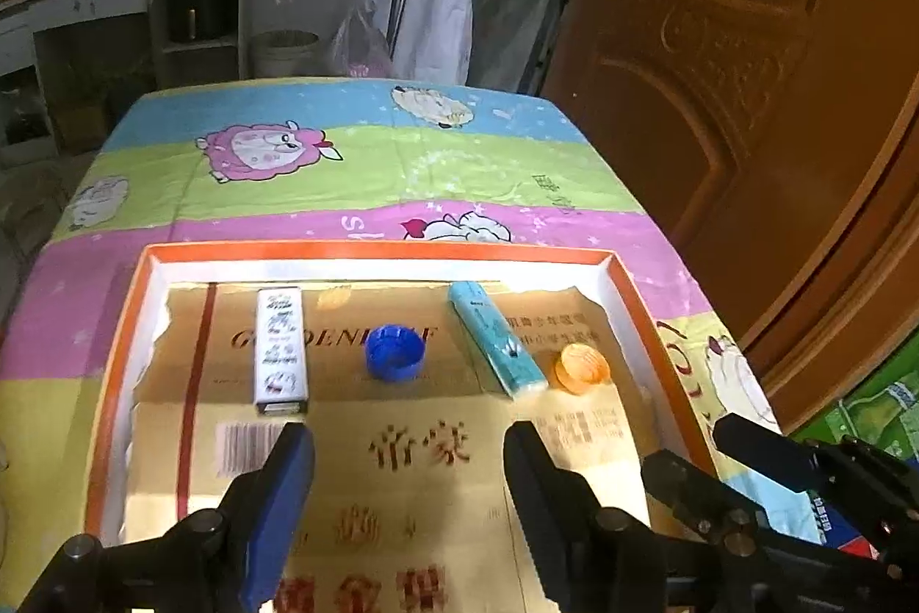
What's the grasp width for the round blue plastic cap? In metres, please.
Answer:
0.030 m
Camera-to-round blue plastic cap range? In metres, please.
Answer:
0.230 m
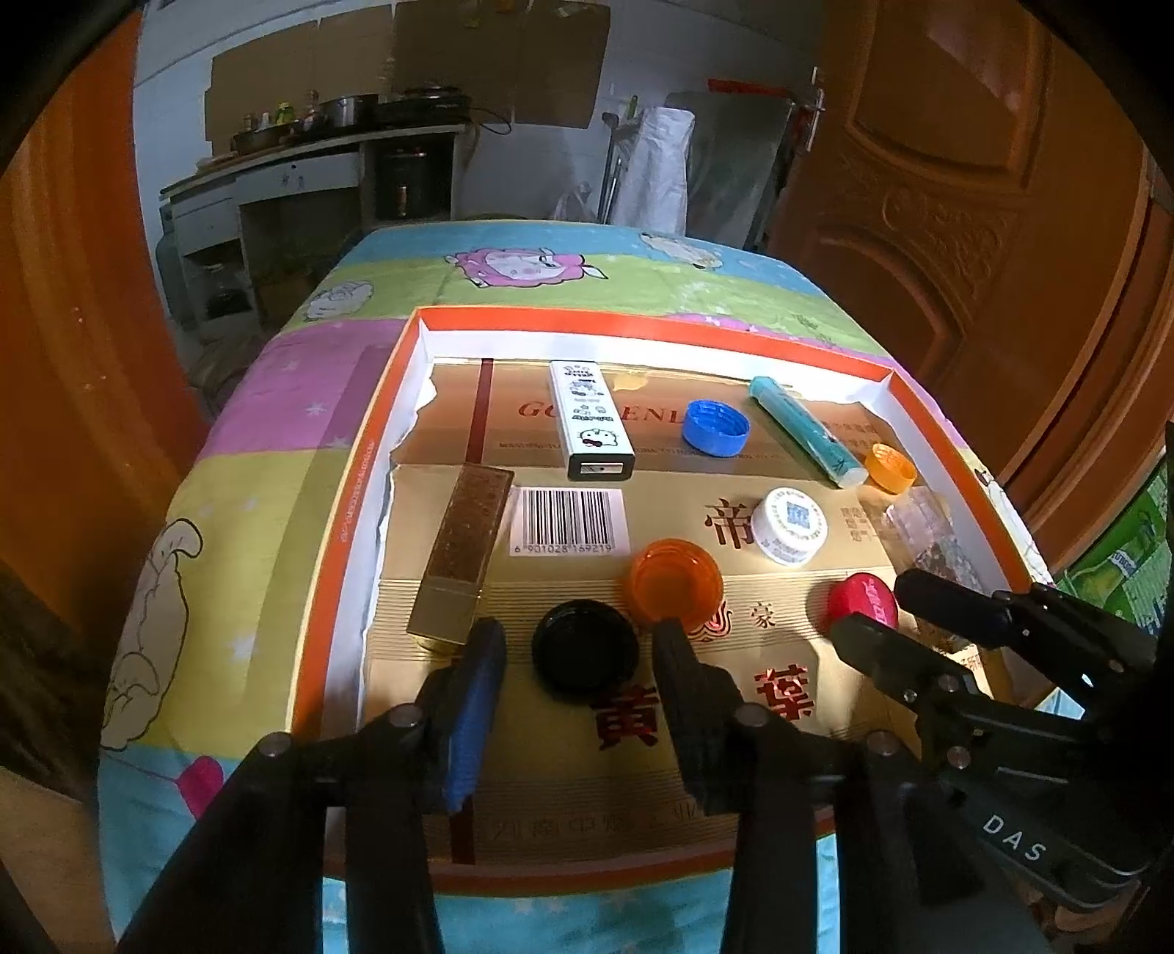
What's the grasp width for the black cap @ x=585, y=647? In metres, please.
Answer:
0.031 m
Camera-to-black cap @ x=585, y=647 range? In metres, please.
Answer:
0.126 m
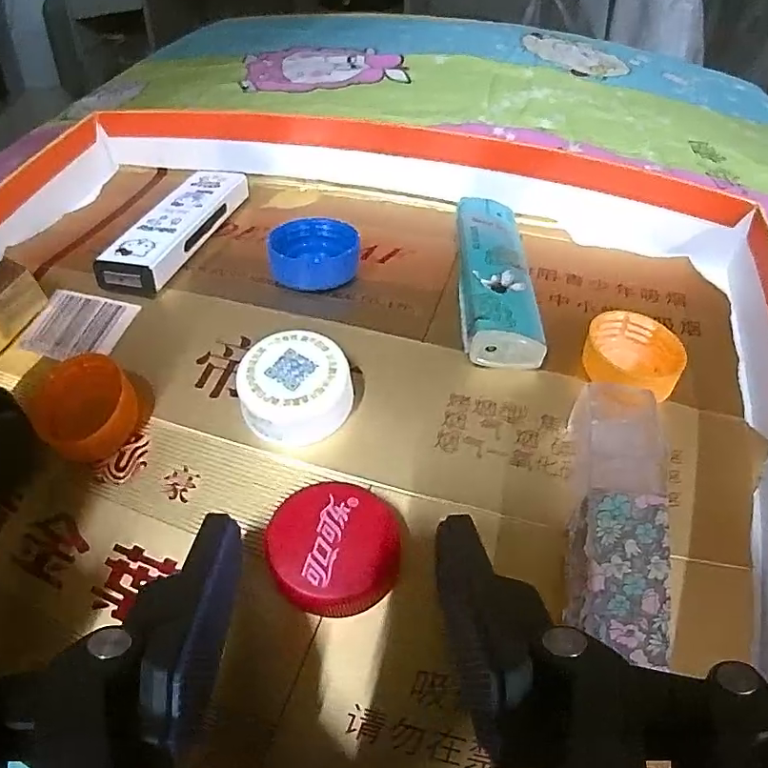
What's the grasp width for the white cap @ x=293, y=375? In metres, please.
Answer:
0.029 m
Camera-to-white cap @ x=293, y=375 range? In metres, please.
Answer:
0.149 m
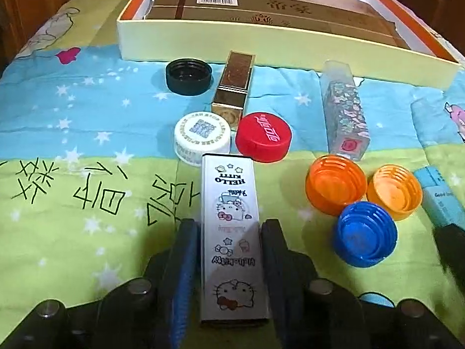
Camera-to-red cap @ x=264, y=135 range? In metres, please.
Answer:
0.158 m
